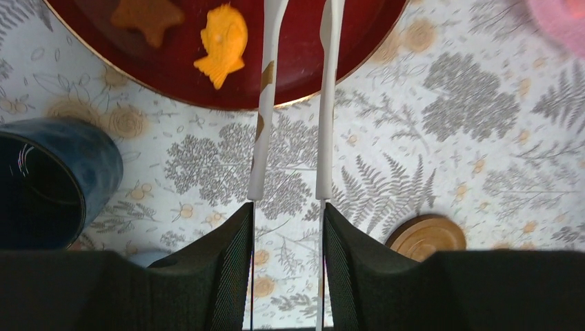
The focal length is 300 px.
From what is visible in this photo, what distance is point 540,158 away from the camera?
357 mm

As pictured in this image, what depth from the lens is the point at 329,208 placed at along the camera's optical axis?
13.4 cm

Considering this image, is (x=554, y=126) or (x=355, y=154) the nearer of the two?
(x=355, y=154)

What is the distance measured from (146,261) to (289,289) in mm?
159

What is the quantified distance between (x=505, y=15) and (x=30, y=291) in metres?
0.389

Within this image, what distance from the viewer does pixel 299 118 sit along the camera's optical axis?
0.284m

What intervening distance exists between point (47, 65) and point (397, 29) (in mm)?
299

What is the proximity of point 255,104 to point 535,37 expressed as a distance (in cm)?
30.0

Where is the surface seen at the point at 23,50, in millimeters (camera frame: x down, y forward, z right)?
(-91, 226, -208)

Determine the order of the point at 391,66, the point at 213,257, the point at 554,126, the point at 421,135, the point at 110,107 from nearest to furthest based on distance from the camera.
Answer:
the point at 213,257 → the point at 110,107 → the point at 391,66 → the point at 421,135 → the point at 554,126

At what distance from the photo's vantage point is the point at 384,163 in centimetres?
31.6

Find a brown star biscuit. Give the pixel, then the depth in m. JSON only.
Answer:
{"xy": [146, 15], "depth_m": 0.218}

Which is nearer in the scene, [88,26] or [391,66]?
[88,26]

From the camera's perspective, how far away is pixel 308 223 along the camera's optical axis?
32.1cm

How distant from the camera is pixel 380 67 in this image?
28.3 centimetres

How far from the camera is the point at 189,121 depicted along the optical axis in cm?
26.5

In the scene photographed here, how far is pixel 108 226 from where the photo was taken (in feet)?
0.919

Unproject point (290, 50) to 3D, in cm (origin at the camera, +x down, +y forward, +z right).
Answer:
(-10.4, 25.9, -0.3)

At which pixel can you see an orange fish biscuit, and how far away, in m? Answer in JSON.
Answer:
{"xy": [222, 43], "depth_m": 0.234}
